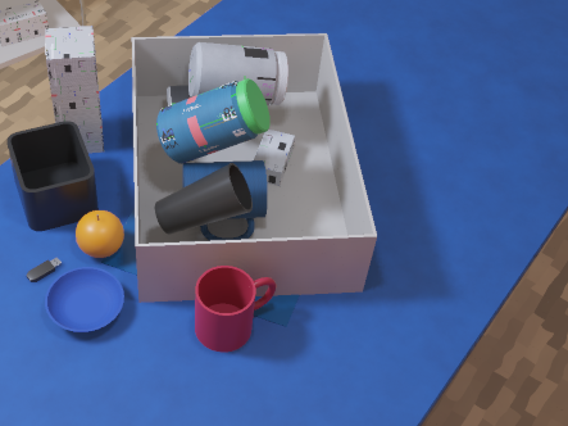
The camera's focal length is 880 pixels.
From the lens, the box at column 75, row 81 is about 121 centimetres away.
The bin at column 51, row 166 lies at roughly 129 centimetres from the camera.
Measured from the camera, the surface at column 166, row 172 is 131 centimetres away.
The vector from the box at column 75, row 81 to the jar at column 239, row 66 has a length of 23 centimetres.
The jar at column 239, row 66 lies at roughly 124 centimetres from the camera.
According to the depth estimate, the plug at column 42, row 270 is 117 centimetres from the camera.
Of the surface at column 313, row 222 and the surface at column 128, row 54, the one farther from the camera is the surface at column 128, row 54.
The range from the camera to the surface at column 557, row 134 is 144 centimetres.
